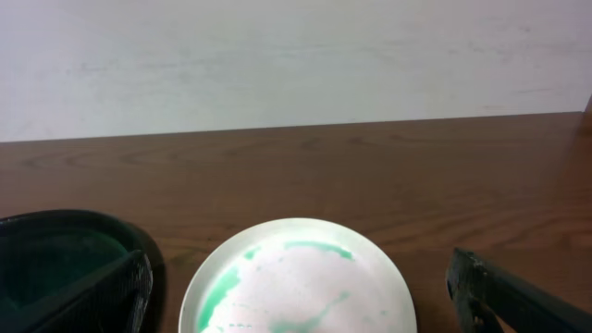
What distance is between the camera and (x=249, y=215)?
1.262 feet

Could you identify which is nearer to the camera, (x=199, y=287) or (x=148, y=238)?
(x=199, y=287)

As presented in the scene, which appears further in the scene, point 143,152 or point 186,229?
point 143,152

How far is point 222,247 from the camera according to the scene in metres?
0.29

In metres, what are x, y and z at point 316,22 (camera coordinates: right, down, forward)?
(0.041, -0.250, 0.525)

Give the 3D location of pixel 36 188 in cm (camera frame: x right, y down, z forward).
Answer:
(-41.3, 3.7, 47.8)

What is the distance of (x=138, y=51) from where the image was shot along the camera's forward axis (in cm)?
55.6

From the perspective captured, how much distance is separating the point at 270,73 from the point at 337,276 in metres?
0.41

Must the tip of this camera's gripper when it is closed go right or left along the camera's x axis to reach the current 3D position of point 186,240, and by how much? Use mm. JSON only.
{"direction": "left", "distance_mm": 126}

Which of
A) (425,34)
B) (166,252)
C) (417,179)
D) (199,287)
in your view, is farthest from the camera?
(425,34)

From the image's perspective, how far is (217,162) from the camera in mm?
512

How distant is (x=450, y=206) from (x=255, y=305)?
266 millimetres

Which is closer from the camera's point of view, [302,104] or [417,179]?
[417,179]

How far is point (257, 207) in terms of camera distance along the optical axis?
15.70 inches

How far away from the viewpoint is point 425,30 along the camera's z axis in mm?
525

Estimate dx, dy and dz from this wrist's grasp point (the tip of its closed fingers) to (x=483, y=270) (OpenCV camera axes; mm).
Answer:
(54, -5, -11)

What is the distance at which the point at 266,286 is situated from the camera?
278mm

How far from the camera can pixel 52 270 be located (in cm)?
32.0

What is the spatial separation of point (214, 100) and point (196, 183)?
8.33 inches

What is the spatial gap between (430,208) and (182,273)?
0.30 meters

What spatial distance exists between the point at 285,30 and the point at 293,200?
0.31 metres

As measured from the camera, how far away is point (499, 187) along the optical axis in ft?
1.32

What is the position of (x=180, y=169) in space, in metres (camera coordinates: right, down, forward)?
(-0.187, 0.007, 0.498)

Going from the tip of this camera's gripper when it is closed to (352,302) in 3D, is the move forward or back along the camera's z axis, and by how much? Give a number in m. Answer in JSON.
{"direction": "forward", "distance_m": 0.164}

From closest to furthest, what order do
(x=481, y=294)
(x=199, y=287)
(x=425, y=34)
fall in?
(x=481, y=294), (x=199, y=287), (x=425, y=34)

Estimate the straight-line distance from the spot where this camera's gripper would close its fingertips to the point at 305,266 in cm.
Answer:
20.8

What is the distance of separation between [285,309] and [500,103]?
0.58m
